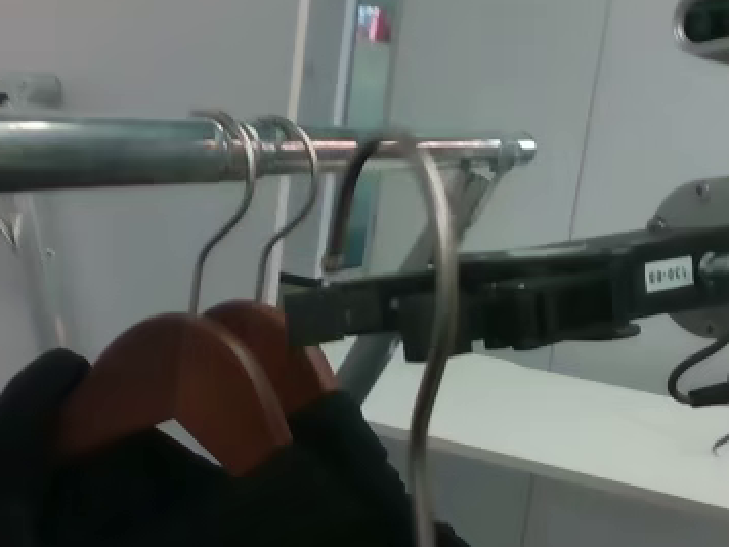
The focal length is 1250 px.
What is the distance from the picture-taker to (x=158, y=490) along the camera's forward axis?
539mm

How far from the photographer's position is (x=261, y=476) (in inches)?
18.63

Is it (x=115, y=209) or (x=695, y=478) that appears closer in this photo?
(x=115, y=209)

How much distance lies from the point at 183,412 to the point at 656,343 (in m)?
1.873

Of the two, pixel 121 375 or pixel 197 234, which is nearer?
pixel 121 375

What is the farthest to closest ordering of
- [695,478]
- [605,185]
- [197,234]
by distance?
1. [605,185]
2. [695,478]
3. [197,234]

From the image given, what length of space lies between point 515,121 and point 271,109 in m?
1.172

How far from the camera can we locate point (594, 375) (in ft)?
7.663

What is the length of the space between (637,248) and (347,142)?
23.7 centimetres

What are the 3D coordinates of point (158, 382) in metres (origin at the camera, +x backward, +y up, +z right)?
(-0.517, -0.045, -0.085)

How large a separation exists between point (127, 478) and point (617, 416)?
4.833ft

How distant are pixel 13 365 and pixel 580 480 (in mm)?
813

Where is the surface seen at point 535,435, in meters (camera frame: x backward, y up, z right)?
(-1.793, -0.233, 0.245)

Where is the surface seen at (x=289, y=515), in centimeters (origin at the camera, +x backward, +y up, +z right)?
(-46.4, -9.0, -2.8)

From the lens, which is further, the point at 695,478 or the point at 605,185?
the point at 605,185

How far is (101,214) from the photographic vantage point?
1.069 metres

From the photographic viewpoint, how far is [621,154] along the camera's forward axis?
205.4 cm

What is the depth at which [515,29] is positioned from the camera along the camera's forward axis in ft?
6.955

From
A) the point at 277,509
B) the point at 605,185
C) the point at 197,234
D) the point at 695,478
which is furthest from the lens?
the point at 605,185

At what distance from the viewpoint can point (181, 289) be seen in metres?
1.049

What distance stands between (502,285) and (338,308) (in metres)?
0.063

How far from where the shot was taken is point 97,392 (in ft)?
1.748

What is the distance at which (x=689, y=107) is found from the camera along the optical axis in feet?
6.564
